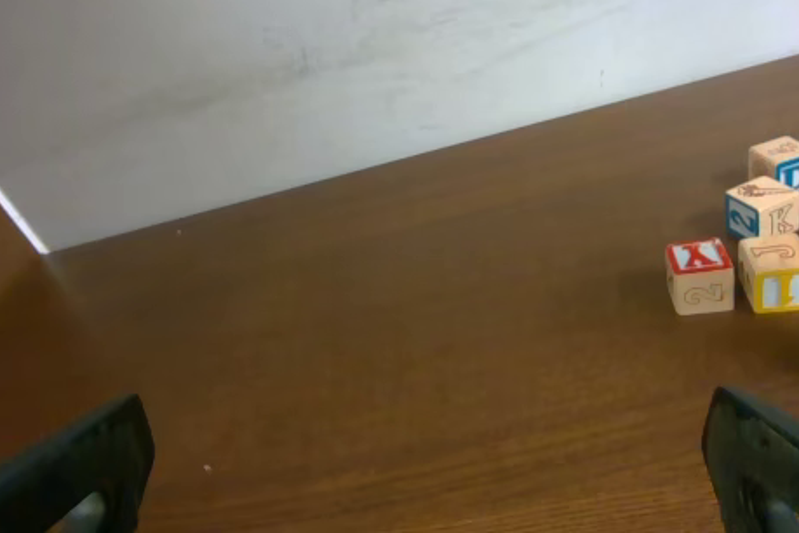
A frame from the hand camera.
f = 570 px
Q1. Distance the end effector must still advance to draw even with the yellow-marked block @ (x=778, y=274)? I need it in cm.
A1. 18.3 cm.

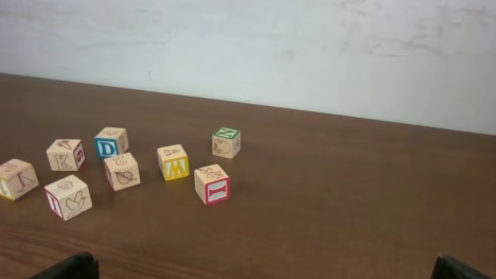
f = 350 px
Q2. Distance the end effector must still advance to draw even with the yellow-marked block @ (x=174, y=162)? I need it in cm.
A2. 29.2 cm.

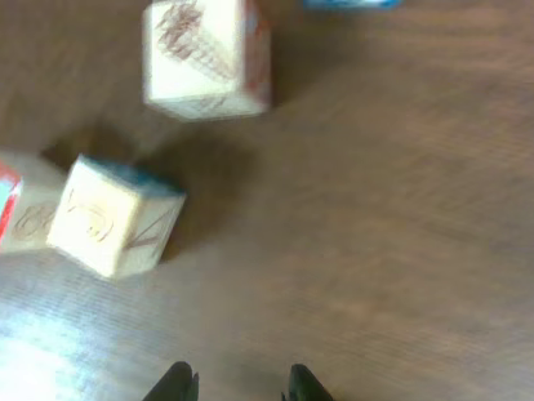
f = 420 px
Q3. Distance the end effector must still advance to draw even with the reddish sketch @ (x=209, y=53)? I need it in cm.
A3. 6.0 cm.

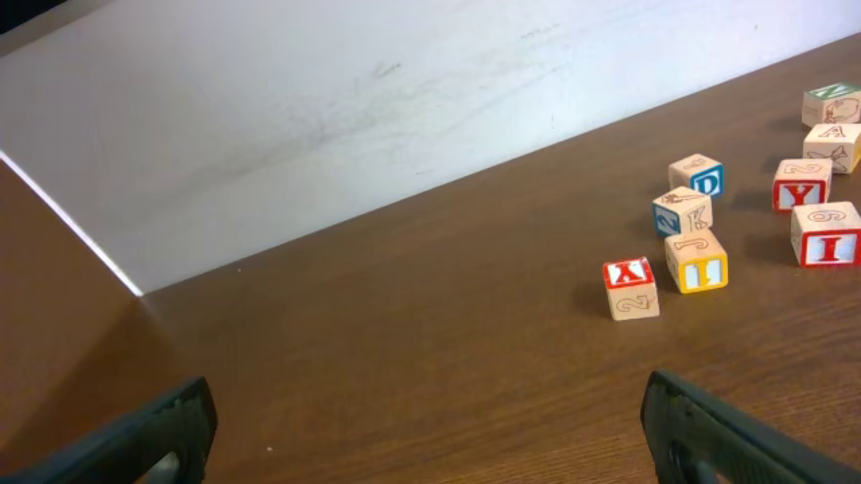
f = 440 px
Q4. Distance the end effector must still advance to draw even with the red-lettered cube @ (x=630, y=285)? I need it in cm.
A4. 18.1 cm.

